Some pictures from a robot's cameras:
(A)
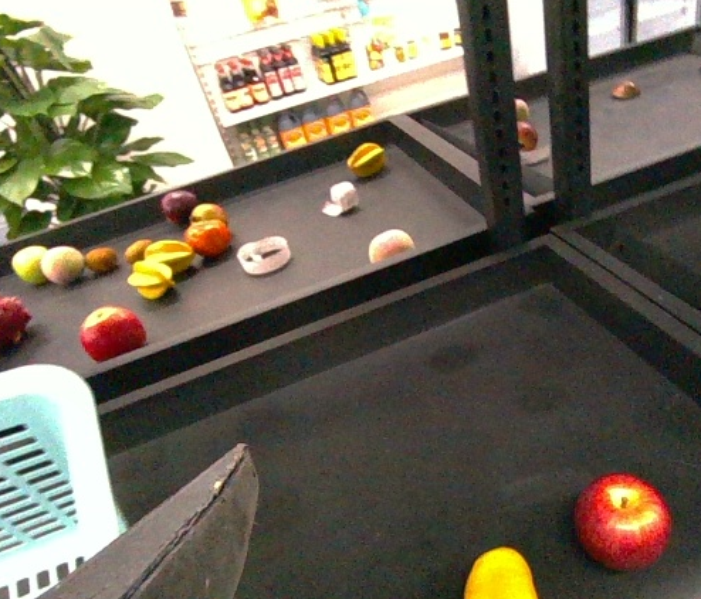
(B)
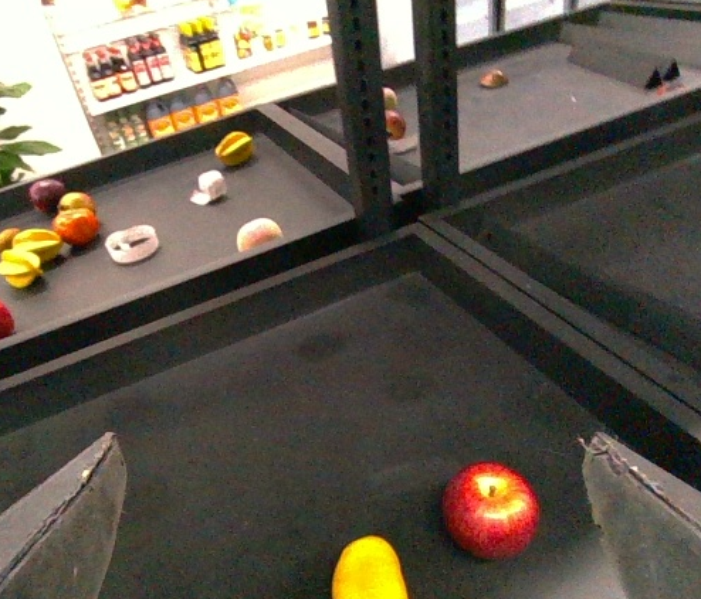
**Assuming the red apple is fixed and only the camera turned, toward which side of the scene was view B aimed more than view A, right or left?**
right

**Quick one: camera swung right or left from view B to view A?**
left

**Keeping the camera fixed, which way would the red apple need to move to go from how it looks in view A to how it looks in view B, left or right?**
left

